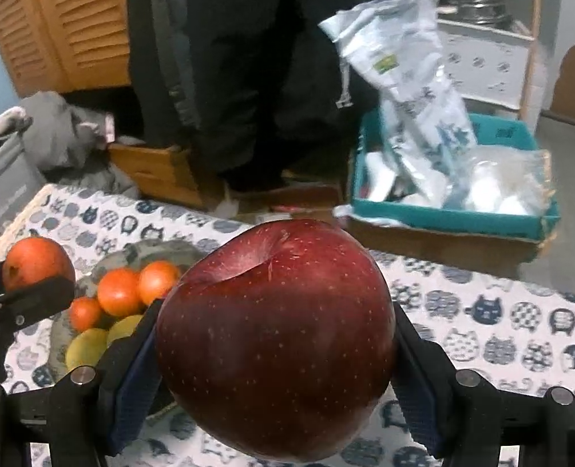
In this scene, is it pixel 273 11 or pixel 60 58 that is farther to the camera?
pixel 60 58

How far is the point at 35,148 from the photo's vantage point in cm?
73.6

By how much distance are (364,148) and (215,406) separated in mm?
599

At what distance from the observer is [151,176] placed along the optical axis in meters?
0.996

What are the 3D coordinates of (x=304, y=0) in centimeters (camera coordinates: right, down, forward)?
(3.0, -37.5, 48.0)

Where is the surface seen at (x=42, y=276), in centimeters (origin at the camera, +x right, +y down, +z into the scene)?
(-12.4, 2.4, 14.7)

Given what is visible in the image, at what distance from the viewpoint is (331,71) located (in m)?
0.556

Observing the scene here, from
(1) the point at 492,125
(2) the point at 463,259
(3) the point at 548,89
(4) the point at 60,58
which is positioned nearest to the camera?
(2) the point at 463,259

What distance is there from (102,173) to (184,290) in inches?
41.06

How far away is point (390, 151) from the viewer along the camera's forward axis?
0.568 metres

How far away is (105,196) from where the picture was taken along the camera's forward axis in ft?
1.825

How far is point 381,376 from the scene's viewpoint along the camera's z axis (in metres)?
0.081

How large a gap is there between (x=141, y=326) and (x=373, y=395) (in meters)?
0.067

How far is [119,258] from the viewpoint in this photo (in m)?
0.456

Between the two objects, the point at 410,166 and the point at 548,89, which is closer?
the point at 410,166

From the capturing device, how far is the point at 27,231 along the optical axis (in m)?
0.533

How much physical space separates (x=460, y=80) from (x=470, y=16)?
0.172 meters

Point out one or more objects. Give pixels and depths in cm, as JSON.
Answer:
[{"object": "bowl", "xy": [130, 256], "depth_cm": 47.2}, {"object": "cat-print tablecloth", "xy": [548, 351], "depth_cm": 30.4}, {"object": "dark red apple", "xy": [276, 339], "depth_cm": 7.0}]
